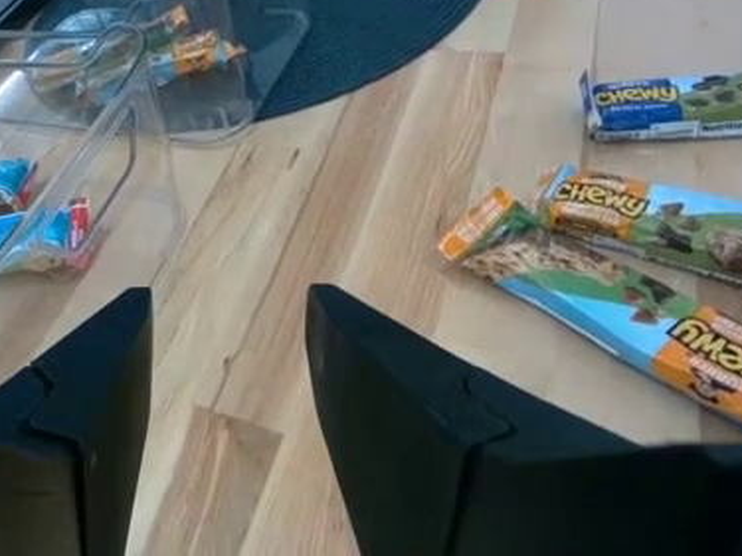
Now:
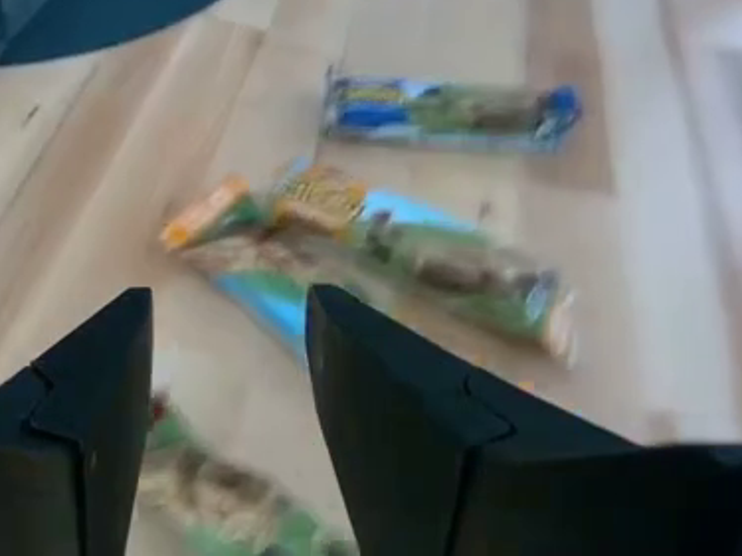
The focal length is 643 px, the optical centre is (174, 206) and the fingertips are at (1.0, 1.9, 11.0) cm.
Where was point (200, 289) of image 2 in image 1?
[487, 293]
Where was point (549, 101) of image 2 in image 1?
out of view
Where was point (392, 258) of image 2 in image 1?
[694, 248]
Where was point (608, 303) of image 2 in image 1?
out of view
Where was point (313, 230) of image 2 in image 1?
[595, 230]
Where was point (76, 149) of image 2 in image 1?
[340, 182]
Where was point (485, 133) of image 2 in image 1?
out of view
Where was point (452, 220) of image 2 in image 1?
out of view
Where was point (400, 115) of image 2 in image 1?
[674, 111]
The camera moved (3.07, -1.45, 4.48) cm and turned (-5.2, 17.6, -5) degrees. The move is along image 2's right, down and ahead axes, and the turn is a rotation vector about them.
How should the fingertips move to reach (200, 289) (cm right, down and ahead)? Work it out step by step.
In image 1: (487, 293)
Lens distortion: small
Without the rotation = (487, 293) rotated by (5.2, -17.6, 5) degrees = (262, 245)
Disparity in x = 262 − 200 = 62 px
Pixels from centre = 262 − 174 = 88 px
Depth = (focal length × move right − pixels from centre × move ahead) ÷ disparity = (643 × 3.07 − 88 × 4.48) ÷ 62 = (1974.01 − 394.24) ÷ 62 = 1579.77 ÷ 62 = 25.5 cm
Right of the camera = (x − centre x) × depth ÷ focal length = (200 − 174) × 25.5 ÷ 643 = 1.0 cm
Down from the camera = (y − centre y) × depth ÷ focal length = (289 − 206) × 25.5 ÷ 643 = 3.3 cm
Offset = (right, down, depth) − fingertips = (1.0, 3.3, 25.5) − (1.0, 1.9, 11.0) = (0.0, 1.4, 14.5) cm
If I closed now, would that point be between the fingertips? no
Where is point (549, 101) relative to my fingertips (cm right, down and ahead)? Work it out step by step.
In image 1: out of view, so can't triangulate
Depth by eye ≈ 30.3 cm
Right of the camera = (x − centre x) × depth ÷ focal length = (549 − 174) × 30.3 ÷ 643 = 17.7 cm
Down from the camera = (y − centre y) × depth ÷ focal length = (101 − 206) × 30.3 ÷ 643 = -4.9 cm
Offset = (right, down, depth) − fingertips = (17.7, -4.9, 30.3) − (1.0, 1.9, 11.0) = (16.7, -6.8, 19.3) cm
If I closed now, would that point be between the fingertips? no
